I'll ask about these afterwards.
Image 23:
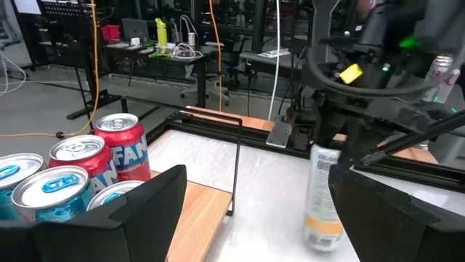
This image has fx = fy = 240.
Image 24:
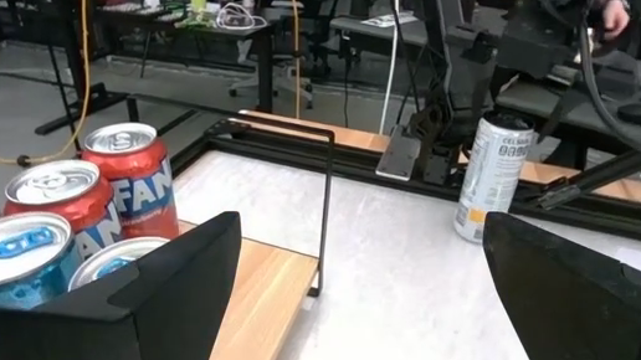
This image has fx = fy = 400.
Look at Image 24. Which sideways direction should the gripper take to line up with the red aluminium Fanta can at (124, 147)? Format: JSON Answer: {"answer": "left"}
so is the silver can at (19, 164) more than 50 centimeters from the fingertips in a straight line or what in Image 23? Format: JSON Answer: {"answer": false}
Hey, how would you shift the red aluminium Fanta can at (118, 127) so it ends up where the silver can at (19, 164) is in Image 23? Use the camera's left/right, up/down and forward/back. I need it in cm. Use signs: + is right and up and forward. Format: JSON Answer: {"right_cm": -4.2, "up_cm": -3.5, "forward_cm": -9.5}
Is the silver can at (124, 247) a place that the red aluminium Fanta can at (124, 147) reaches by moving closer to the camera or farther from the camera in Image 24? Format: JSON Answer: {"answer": "closer"}
